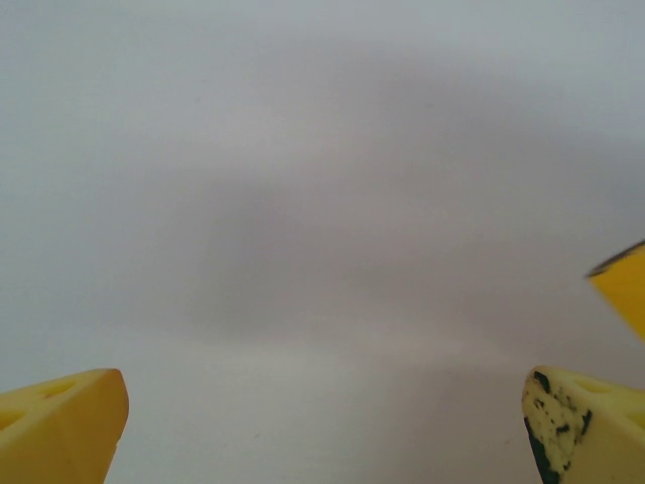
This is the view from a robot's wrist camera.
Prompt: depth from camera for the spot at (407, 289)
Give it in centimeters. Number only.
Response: 21.1

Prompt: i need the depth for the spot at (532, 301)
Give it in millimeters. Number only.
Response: 216

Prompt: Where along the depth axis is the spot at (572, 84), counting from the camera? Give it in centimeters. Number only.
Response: 27.2

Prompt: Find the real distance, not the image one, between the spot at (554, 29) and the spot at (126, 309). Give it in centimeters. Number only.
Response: 34.2

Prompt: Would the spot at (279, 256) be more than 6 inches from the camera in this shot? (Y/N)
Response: Y

